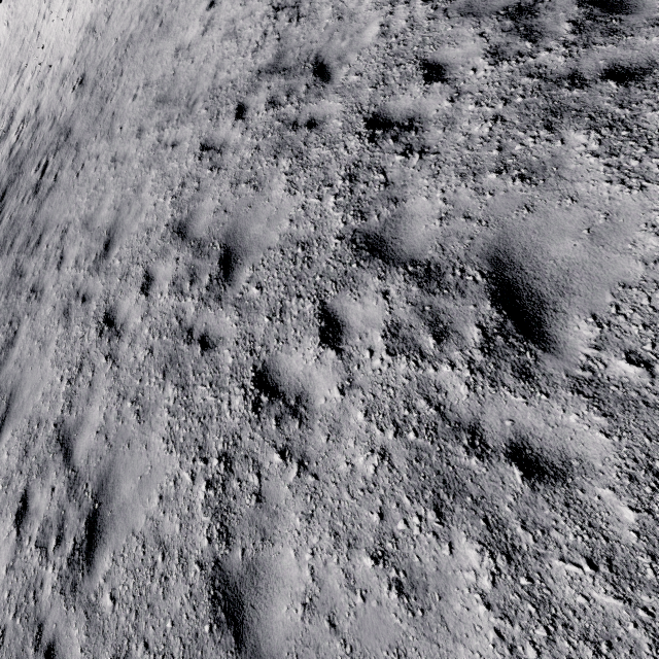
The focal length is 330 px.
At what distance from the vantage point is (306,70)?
641 cm

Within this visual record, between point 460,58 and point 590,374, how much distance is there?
4.64 meters

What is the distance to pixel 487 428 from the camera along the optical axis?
2.82 m

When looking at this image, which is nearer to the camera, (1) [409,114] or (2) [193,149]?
(1) [409,114]

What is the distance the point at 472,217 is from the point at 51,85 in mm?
22656

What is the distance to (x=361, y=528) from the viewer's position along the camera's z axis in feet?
9.70

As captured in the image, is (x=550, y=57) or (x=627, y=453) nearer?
(x=627, y=453)

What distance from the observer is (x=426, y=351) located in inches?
130

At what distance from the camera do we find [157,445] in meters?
4.45

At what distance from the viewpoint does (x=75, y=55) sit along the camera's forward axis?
15922 mm

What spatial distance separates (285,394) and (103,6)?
928 inches

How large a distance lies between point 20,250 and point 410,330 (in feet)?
40.6

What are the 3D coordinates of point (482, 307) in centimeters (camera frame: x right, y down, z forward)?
(149, -22, 322)

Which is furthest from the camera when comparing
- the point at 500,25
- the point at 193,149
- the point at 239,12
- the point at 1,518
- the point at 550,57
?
the point at 239,12

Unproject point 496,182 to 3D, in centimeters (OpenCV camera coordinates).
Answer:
(186, -163, 367)

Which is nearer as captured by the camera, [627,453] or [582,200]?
[627,453]

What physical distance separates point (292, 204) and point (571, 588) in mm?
5177

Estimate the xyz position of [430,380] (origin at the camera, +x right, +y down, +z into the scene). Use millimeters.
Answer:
(978, 492, 3178)

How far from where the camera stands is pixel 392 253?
3930 millimetres

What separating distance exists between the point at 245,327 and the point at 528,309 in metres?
3.36

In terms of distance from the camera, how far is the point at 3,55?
1193 inches

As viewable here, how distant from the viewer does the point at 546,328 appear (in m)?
2.90

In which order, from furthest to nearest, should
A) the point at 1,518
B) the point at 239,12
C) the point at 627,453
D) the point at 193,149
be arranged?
1. the point at 239,12
2. the point at 193,149
3. the point at 1,518
4. the point at 627,453
